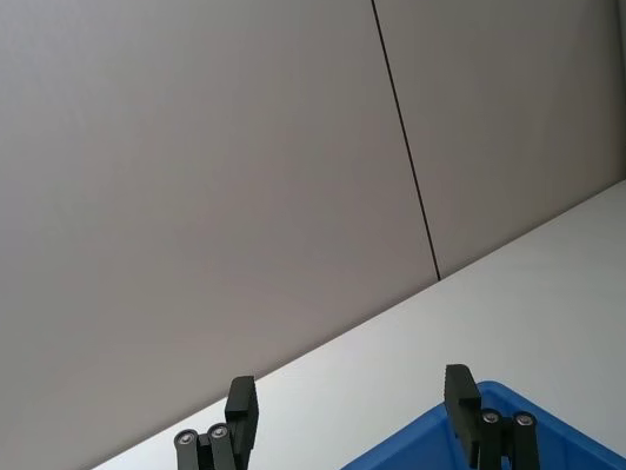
[INFO] the spot at pixel x=93, y=379 z distance from camera: 46 cm.
[INFO] the spot at pixel x=544, y=226 z-depth: 71 cm.
[INFO] range to the spot at pixel x=64, y=339: 44 cm.
[INFO] the spot at pixel x=574, y=225 z-depth: 69 cm.
[INFO] the spot at pixel x=548, y=285 distance from the spot at pixel x=93, y=379: 52 cm.
